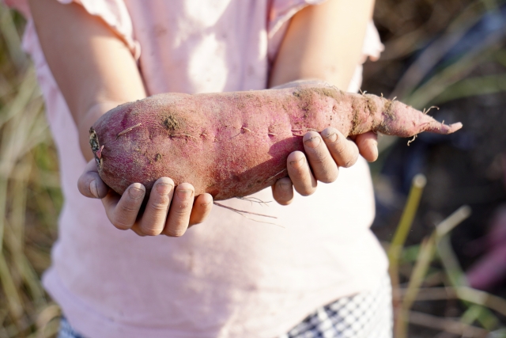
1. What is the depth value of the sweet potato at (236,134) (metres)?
Measured from the camera, the sweet potato at (236,134) is 0.402 meters away.
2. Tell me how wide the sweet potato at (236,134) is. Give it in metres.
The real-world width of the sweet potato at (236,134) is close to 0.061 meters.
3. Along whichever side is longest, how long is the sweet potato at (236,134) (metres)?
A ruler laid along the sweet potato at (236,134) would read about 0.220 meters.
